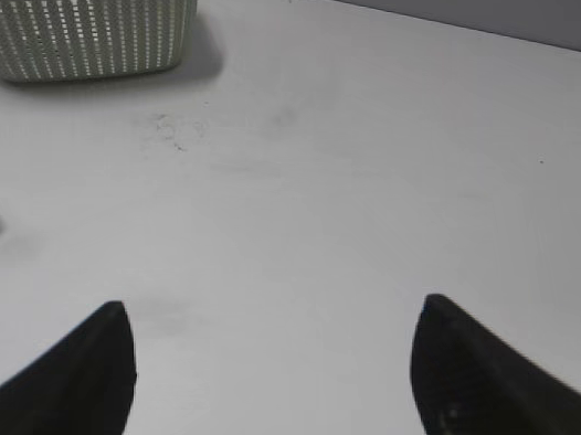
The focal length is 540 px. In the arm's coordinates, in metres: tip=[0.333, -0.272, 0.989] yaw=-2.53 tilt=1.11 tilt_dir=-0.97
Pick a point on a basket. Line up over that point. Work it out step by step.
Basket: at (83, 35)
Going straight down, the gripper lands: below the image
Gap right in the image: about -0.150 m
Gap up in the image: about 0.354 m
Image right, in the arm's axes = (cos(yaw), sin(yaw)) = (cos(-2.53), sin(-2.53)) = (-0.819, -0.574)
Image up, in the arm's axes = (-sin(yaw), cos(yaw)) = (0.574, -0.819)
Move = gap right * image right + gap up * image up = -0.150 * (-0.819, -0.574) + 0.354 * (0.574, -0.819) = (0.326, -0.204) m
Target = tip + move = (0.333, -0.272) + (0.326, -0.204) = (0.659, -0.476) m
Distance to move = sqrt(0.326^2 + (-0.204)^2) = 0.385 m
Lined up to begin with (within 0.02 m)? 0.385 >= 0.02, so no
